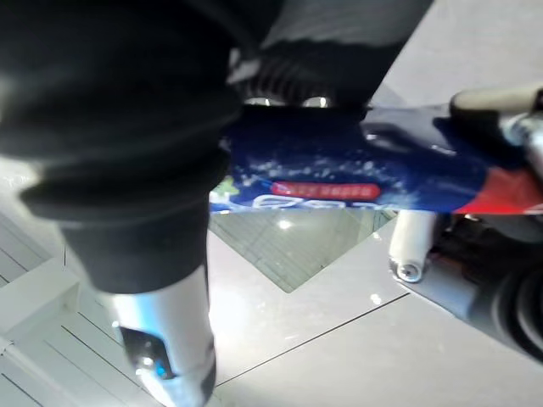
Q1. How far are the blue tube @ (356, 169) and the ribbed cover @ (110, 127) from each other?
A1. 2.6 inches.

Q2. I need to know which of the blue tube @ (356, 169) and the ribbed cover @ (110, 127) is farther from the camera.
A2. The blue tube.

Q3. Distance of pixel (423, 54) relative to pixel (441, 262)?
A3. 20.6 inches.

